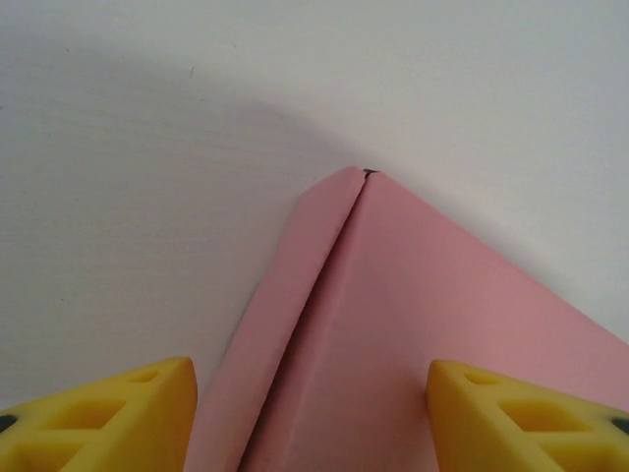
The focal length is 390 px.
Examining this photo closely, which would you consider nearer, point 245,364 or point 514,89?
point 245,364

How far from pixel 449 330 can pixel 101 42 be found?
5.11 inches

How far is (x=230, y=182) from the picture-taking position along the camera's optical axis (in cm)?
13.0

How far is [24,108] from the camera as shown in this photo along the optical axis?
4.15 inches

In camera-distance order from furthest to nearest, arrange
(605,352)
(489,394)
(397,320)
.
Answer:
(605,352) > (397,320) > (489,394)

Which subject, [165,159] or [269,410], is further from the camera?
[165,159]

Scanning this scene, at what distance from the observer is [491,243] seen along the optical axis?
0.182m

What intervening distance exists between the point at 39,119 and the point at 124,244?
41 mm

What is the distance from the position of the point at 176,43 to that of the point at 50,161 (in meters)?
0.053

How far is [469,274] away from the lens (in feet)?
0.357

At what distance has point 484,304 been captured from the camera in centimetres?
11.0

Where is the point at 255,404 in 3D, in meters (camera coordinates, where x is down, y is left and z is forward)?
(0.038, 0.013, 0.087)

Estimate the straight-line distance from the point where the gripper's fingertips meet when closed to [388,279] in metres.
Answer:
0.029

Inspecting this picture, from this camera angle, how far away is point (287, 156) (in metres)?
0.139

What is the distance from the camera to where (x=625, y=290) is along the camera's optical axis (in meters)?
0.229

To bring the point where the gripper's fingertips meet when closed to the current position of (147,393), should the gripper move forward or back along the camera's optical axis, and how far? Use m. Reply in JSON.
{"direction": "back", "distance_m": 0.022}

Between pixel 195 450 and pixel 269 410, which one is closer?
pixel 269 410

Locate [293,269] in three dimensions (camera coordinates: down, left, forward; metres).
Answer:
(0.009, 0.005, 0.105)

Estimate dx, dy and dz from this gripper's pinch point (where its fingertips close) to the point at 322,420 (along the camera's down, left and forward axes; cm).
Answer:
(0.5, -0.1, -1.1)

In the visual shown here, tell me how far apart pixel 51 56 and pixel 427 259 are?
119 mm

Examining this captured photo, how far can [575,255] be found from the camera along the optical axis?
209mm

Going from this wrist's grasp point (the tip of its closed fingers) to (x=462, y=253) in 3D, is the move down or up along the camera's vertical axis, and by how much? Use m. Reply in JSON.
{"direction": "up", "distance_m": 0.030}

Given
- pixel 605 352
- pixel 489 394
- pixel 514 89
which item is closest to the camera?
pixel 489 394

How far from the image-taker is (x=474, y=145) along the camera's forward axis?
0.178m

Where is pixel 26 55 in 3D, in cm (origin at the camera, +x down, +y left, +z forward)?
(-5.0, 7.9, 10.6)

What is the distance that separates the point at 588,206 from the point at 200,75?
215 millimetres

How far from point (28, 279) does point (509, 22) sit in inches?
9.01
